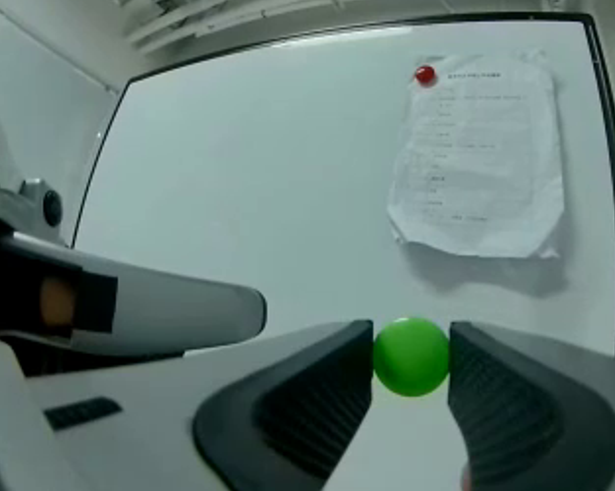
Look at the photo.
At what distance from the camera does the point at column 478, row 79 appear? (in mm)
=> 311mm from the camera.
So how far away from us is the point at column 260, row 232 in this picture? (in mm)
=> 458mm from the camera.
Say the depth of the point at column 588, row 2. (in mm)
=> Roughly 674mm.
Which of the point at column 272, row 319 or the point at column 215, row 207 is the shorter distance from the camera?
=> It looks like the point at column 272, row 319 is nearer.
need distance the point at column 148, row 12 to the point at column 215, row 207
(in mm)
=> That's roughly 2661mm.
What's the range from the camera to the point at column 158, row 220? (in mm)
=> Estimated at 592mm.
